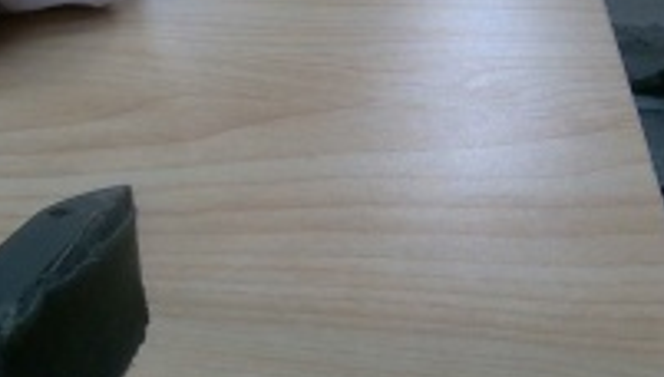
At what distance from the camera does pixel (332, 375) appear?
14.7 cm
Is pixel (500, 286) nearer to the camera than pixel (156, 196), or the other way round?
pixel (500, 286)
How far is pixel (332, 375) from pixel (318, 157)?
7.2 cm
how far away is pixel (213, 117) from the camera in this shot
21.8 cm
